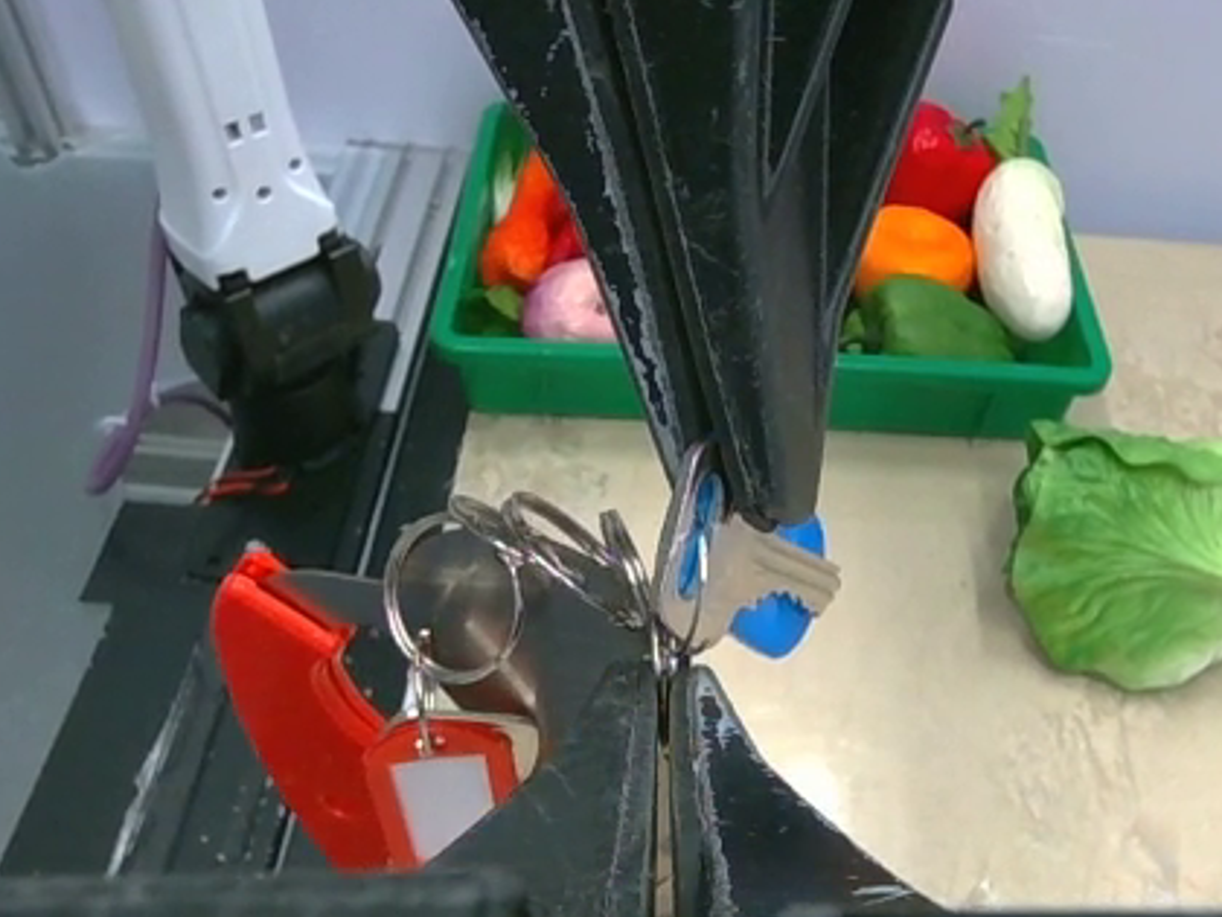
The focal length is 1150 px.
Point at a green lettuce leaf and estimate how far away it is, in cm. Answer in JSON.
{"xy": [1165, 557], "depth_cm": 52.6}
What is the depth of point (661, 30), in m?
0.112
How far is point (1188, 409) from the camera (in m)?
0.695
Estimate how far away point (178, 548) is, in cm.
58.3
